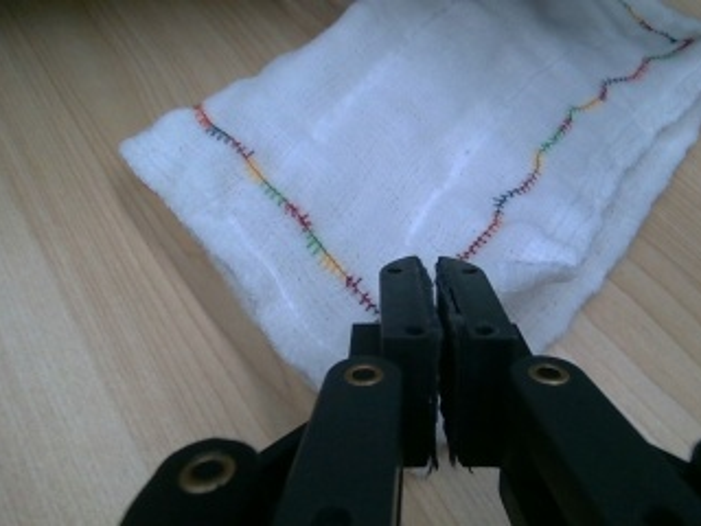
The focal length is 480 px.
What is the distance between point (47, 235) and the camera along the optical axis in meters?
0.153

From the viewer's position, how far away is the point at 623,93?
0.196 meters

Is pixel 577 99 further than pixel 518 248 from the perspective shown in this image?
Yes

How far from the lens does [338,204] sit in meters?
0.151

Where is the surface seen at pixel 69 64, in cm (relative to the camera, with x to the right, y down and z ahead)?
(-10.6, -7.5, 18.9)

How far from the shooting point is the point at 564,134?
0.182m

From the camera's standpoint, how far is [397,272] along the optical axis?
100 millimetres

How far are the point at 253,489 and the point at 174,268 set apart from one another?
10.8 cm

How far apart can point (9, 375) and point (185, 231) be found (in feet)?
0.196

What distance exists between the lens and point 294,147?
162mm

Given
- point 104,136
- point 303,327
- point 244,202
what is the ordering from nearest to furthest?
1. point 303,327
2. point 244,202
3. point 104,136

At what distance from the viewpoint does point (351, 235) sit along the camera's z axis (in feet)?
0.478

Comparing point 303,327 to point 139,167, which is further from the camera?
point 139,167

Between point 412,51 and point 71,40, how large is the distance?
13.4 cm

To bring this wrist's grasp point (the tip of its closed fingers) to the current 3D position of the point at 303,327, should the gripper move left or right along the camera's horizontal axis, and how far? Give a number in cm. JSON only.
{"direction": "left", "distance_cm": 3.0}

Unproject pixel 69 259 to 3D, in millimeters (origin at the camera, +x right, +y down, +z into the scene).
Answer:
(-84, -1, 150)

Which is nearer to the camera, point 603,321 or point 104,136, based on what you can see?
point 603,321

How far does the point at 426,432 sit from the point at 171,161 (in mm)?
113

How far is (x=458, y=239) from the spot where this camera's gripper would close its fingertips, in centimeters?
4.9

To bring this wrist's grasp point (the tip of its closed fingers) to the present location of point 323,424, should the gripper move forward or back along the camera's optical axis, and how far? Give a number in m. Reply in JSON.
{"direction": "back", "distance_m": 0.051}

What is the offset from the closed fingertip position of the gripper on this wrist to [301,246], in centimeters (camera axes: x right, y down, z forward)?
(-3.2, -1.1, 2.7)

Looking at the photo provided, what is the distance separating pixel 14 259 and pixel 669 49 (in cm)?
28.0

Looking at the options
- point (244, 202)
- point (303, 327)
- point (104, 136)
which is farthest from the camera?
point (104, 136)

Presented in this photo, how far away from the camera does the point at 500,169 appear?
0.562 ft

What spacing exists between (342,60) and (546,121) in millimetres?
84

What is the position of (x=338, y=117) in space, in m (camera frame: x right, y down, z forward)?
(-0.004, -0.052, 0.170)

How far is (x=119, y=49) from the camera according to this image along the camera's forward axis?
7.68 inches
